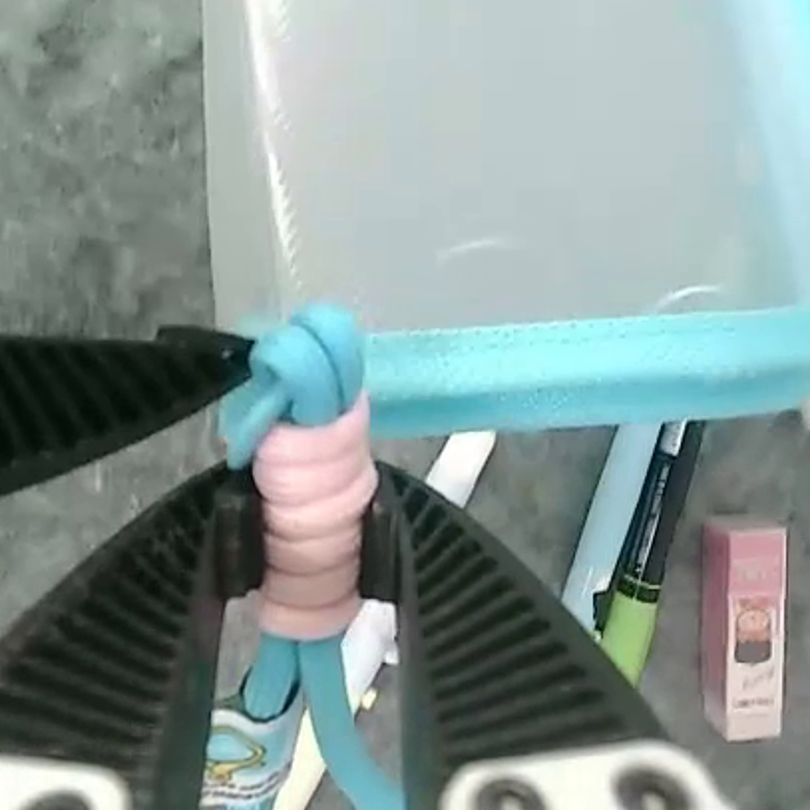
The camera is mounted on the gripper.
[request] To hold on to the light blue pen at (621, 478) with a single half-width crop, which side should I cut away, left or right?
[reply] left
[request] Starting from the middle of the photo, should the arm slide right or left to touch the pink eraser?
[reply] right
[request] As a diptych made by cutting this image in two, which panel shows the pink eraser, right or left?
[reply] right
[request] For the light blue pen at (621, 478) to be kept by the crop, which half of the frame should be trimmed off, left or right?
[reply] left
